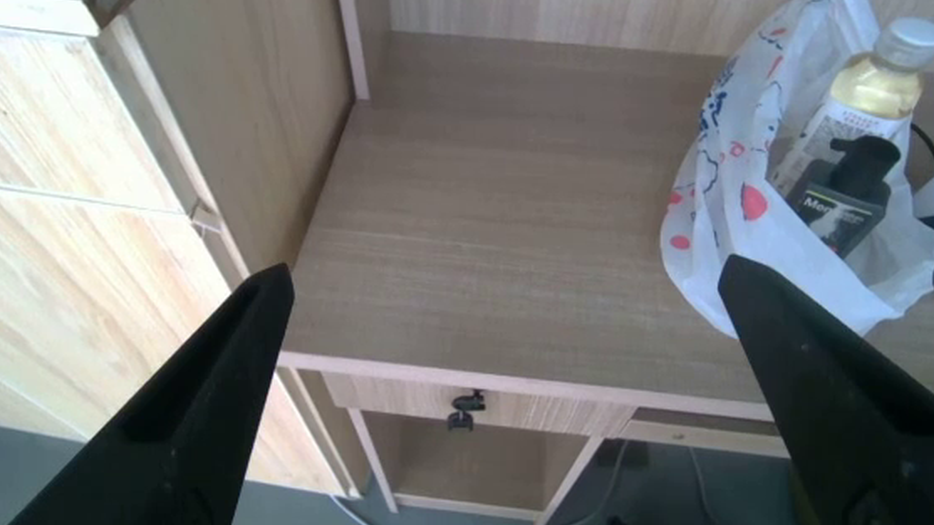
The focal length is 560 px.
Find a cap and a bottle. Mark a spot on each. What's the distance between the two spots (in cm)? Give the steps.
Cap: at (909, 42), depth ≈ 39.4 cm
Bottle: at (876, 91), depth ≈ 41.7 cm
Difference in the image plane ≈ 2.6 cm
Depth difference = 41.7 − 39.4 = 2.3 cm
Distance = √(difference in the image plane² + depth difference²) = √(2.6² + 2.3²) = 3.5 cm
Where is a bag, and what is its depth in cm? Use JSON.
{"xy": [730, 215], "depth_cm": 42.3}
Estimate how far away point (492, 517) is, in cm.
102.6
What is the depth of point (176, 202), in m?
0.361
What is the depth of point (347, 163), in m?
0.556
